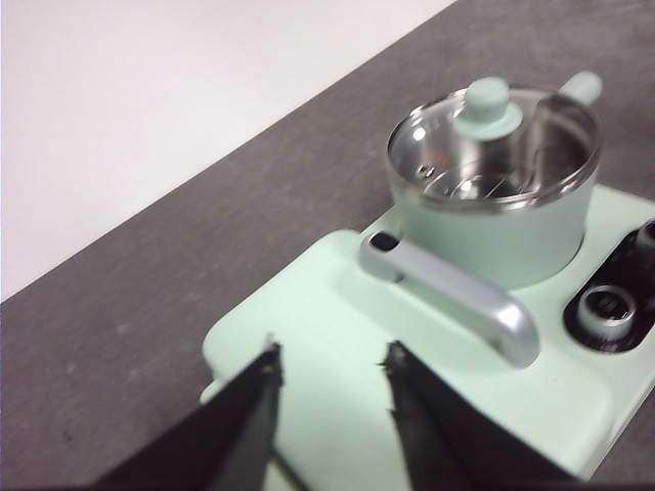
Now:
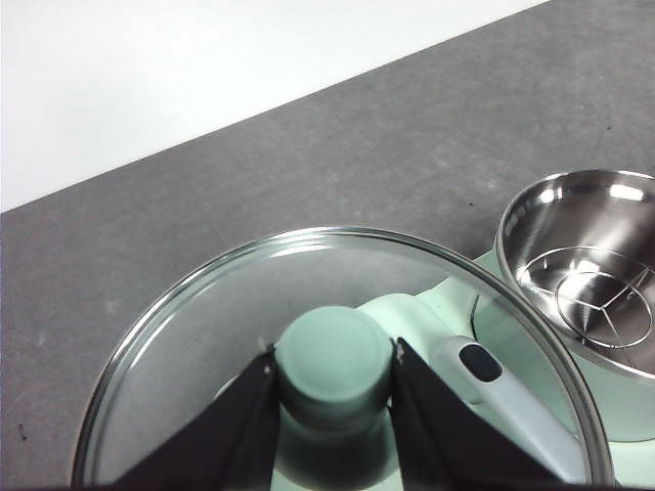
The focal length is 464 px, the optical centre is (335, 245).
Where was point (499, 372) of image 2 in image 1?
[397, 243]
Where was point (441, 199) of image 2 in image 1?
[376, 178]
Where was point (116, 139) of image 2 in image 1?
[104, 207]
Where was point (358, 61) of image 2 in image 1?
[291, 99]
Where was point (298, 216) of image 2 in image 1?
[262, 223]
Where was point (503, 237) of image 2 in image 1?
[388, 160]
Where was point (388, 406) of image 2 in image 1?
on the gripper
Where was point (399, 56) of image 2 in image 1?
[325, 87]
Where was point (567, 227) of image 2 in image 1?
[446, 148]
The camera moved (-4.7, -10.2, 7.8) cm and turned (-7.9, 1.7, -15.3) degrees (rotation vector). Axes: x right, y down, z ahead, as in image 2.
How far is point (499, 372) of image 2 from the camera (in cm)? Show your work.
Same point in image 1: (397, 243)
Lens distortion: small
Without the rotation = (397, 243) rotated by (7.9, -1.7, 15.3) degrees = (390, 194)
Shift in y = 194 - 372 = -178 px
Pixels from centre = 194 - 245 = -51 px
Depth = (focal length × move down - pixels from centre × move ahead) / shift = (464 × (-10.2) - (-51) × 7.8) / (-178) = (-4732.8 - (-397.8)) / (-178) = -4335 / (-178) = 24.4 cm
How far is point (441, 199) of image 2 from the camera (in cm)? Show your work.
Same point in image 1: (376, 178)
Lens distortion: small
Without the rotation = (376, 178) rotated by (7.9, -1.7, 15.3) degrees = (389, 124)
Shift in y = 124 - 199 = -75 px
Pixels from centre = 124 - 245 = -121 px
Depth = (focal length × move down - pixels from centre × move ahead) / shift = (464 × (-10.2) - (-121) × 7.8) / (-75) = (-4732.8 - (-943.8)) / (-75) = -3789 / (-75) = 50.5 cm
